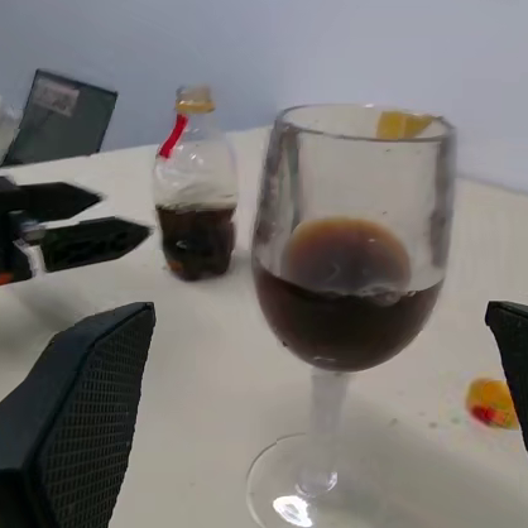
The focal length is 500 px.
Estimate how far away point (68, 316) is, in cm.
34.4
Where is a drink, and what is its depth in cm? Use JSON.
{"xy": [342, 307], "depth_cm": 15.7}
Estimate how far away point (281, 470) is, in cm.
24.6
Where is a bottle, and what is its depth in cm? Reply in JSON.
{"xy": [193, 172], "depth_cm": 34.9}
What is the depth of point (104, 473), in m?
0.07
